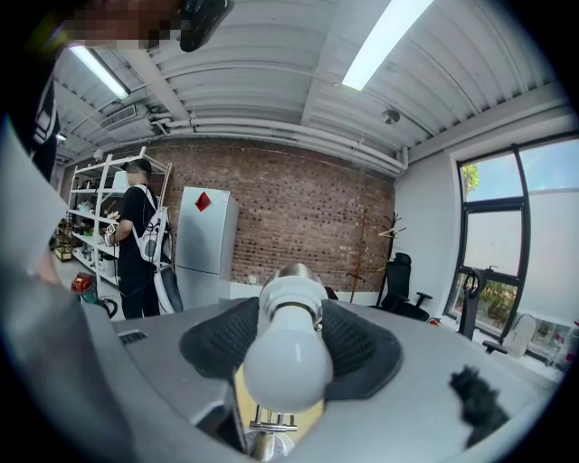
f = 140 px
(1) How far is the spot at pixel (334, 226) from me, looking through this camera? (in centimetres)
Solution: Close to 205.8 centimetres.
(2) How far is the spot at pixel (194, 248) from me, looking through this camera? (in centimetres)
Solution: Close to 122.3 centimetres.
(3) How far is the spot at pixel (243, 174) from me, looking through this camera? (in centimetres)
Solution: Close to 187.5 centimetres.
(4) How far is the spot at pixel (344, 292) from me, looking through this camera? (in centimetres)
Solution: Close to 211.2 centimetres.
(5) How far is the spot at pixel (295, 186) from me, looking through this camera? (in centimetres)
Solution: Close to 197.2 centimetres.
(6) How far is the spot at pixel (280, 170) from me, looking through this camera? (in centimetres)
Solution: Close to 194.2 centimetres.
